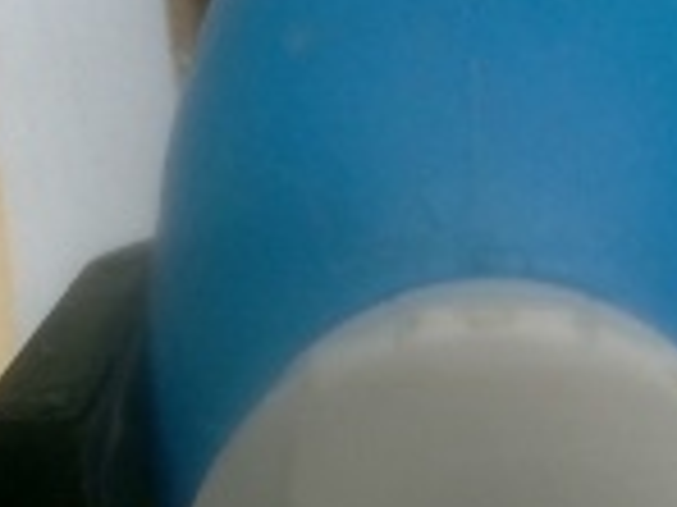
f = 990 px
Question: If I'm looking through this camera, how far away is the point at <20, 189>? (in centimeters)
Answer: 37.2 cm from the camera.

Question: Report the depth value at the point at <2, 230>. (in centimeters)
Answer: Its depth is about 38.7 cm.

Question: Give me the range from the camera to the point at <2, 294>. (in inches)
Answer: Roughly 15.6 in from the viewpoint.

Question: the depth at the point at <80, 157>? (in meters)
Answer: The depth is 0.364 m.

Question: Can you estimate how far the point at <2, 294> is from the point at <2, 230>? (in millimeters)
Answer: Approximately 27 mm.

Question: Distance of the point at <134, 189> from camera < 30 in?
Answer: yep

